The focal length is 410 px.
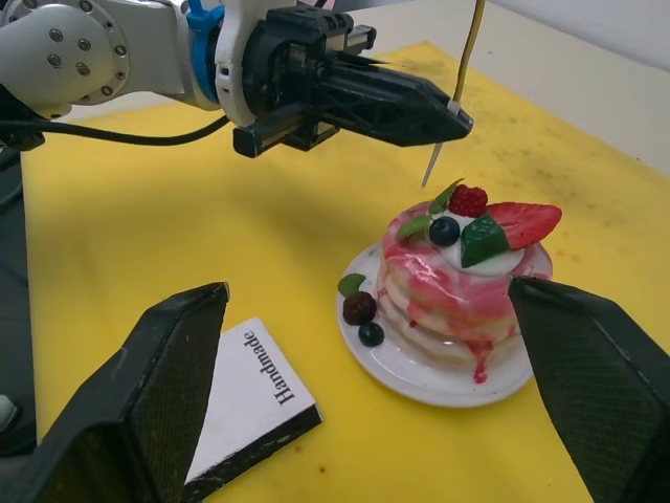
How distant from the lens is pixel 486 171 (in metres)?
0.345

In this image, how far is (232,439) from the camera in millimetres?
188

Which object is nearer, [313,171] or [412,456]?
[412,456]

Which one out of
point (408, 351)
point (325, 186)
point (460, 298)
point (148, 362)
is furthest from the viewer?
point (325, 186)

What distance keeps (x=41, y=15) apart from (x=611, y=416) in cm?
26.3

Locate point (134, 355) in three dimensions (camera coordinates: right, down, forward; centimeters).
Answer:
(-3.3, 1.8, 6.5)

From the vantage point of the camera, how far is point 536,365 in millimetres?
90

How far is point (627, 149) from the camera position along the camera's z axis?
39.4 cm

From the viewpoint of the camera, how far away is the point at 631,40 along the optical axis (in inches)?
21.76

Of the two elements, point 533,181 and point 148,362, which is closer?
point 148,362

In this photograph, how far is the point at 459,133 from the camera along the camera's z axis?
18.2 centimetres

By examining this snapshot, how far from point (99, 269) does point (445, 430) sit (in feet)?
0.772

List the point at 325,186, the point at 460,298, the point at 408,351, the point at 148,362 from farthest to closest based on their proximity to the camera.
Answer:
1. the point at 325,186
2. the point at 408,351
3. the point at 460,298
4. the point at 148,362

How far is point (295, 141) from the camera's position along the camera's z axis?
0.213 metres

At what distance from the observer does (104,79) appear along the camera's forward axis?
21.4 cm

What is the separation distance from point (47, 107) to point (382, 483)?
26.0 centimetres

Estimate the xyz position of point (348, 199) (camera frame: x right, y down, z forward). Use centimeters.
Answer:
(1.0, -3.7, 31.5)

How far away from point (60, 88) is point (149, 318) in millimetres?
200

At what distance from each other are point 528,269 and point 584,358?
11.9cm

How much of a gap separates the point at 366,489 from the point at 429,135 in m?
0.165

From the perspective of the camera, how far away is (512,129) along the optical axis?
0.391m

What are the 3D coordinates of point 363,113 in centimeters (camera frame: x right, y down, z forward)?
(1.4, -6.3, 18.9)

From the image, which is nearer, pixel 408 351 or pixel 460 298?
pixel 460 298
